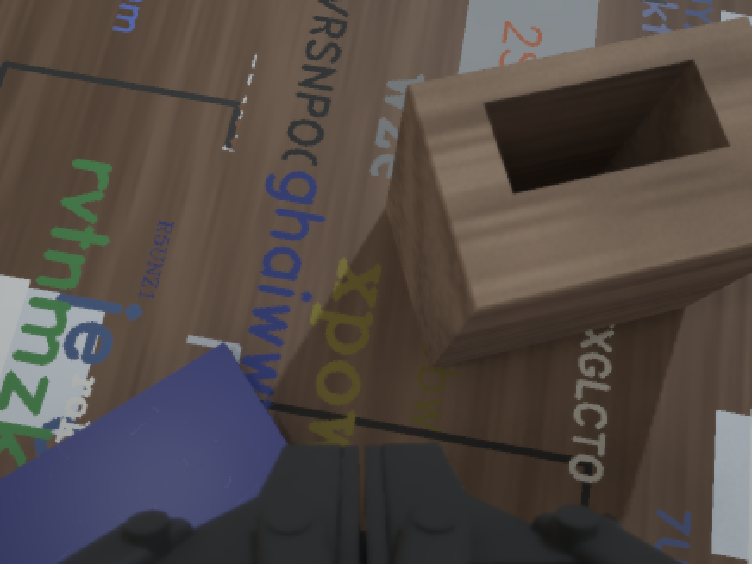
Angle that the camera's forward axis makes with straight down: 17 degrees
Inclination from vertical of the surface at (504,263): 90 degrees
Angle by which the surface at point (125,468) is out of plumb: 90 degrees
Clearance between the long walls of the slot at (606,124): 2.0 centimetres
